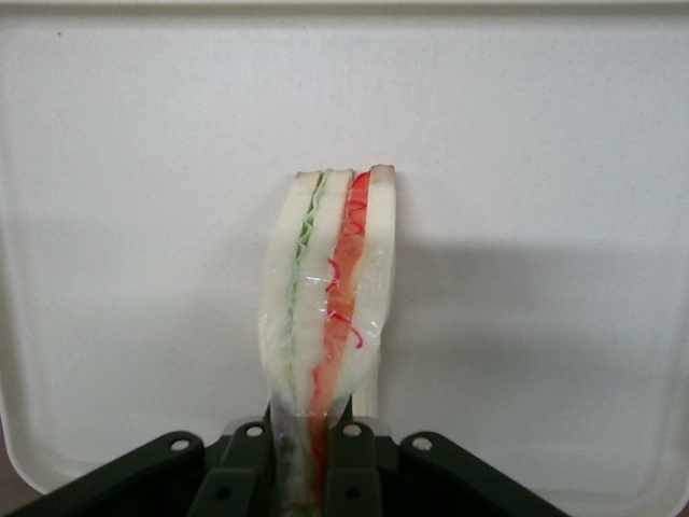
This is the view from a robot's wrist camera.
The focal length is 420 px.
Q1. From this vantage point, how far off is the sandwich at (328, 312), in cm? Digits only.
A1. 13.7

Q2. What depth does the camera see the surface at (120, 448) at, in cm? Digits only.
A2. 24.9

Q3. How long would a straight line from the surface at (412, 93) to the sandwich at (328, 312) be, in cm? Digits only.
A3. 12.0

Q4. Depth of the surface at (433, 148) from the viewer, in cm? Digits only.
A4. 20.1

